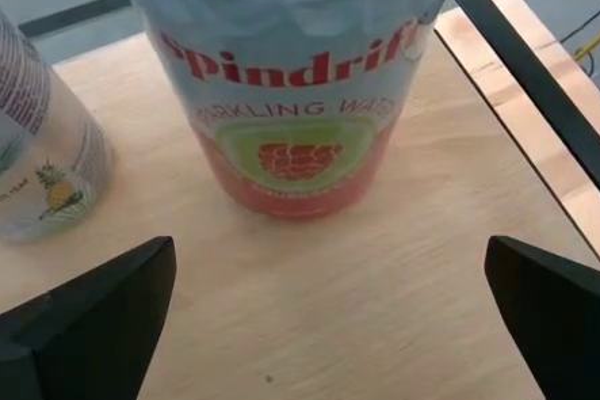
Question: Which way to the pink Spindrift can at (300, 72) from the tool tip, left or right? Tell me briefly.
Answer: Relative to the end effector, the pink Spindrift can at (300, 72) falls on the left.

